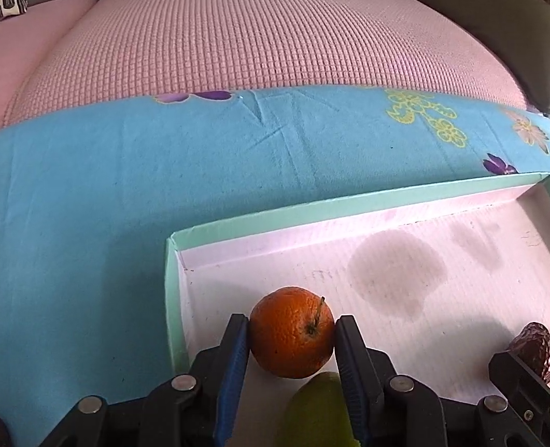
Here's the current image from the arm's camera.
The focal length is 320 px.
**How far away from the viewer does the spot at (56, 208) sit?**
Around 151mm.

**How far away from the viewer does the spot at (231, 17) sit?**
Around 298mm.

**How far away from the viewer does the spot at (138, 370) sit?**
Around 117mm.

